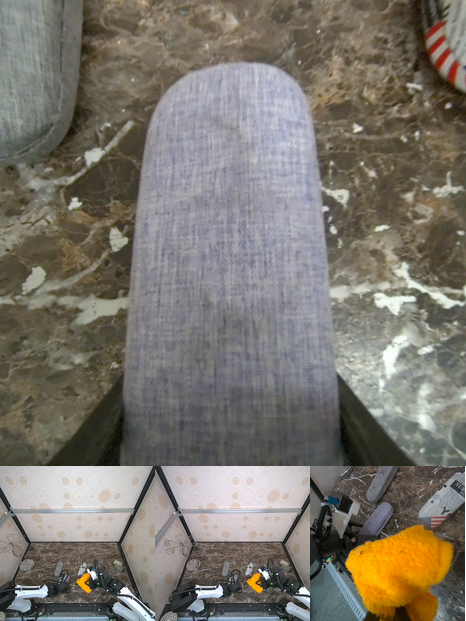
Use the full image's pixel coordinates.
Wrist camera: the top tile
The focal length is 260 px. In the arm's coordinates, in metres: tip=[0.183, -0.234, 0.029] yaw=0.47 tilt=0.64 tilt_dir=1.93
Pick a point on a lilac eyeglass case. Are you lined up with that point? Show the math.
Lilac eyeglass case: pixel (229, 241)
Spot straight below the gripper: (227, 380)
Offset right in the picture ≈ -0.002 m
Offset up in the picture ≈ 0.044 m
Picture right, in the arm's axes = (cos(yaw), sin(yaw)) = (cos(0.47), sin(0.47)) = (0.892, 0.453)
Picture up, in the arm's axes = (-sin(yaw), cos(yaw)) = (-0.453, 0.892)
Move = offset right · picture right + offset up · picture up = -0.002 · (0.892, 0.453) + 0.044 · (-0.453, 0.892) = (-0.022, 0.038) m
Goal = tip + move = (0.183, -0.234) + (-0.022, 0.038) = (0.161, -0.196) m
Length of the move = √((-0.022)² + 0.038²) = 0.044 m
Lined up (within 0.02 m)? 0.044 ≥ 0.02, so no
